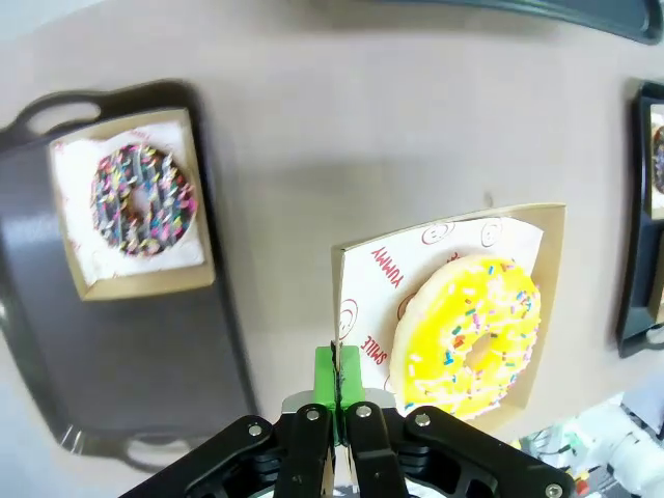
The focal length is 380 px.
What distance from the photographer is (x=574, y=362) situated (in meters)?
0.427

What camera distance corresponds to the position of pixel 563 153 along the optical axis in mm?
343

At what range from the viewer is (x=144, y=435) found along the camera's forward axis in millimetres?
371

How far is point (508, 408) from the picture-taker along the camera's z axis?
7.64 inches

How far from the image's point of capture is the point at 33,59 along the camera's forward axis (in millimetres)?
249

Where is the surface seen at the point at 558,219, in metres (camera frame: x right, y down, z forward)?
(0.112, -0.017, 0.161)

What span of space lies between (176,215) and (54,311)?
0.202 meters

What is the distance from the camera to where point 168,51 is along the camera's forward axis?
273 mm

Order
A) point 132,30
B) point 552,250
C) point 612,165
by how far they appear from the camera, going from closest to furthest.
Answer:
point 552,250
point 132,30
point 612,165

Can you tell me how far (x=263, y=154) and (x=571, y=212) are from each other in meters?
0.336

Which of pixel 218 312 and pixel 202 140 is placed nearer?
pixel 202 140

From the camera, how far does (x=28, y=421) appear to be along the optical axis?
352 millimetres

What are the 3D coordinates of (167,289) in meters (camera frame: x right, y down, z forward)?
(-0.137, 0.030, 0.294)

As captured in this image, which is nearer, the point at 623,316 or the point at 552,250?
the point at 552,250

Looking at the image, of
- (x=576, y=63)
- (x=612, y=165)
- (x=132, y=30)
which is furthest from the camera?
(x=612, y=165)

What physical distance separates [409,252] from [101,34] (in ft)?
1.097

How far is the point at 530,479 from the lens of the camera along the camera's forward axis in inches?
2.74

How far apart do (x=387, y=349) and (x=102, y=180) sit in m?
0.245

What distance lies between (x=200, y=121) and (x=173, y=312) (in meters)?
0.177

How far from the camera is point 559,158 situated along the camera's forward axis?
0.344m

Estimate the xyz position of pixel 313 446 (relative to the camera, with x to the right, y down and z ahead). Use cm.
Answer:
(-0.4, 4.8, 8.6)

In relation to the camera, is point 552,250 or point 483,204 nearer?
point 552,250

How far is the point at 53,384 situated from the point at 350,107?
44.8cm
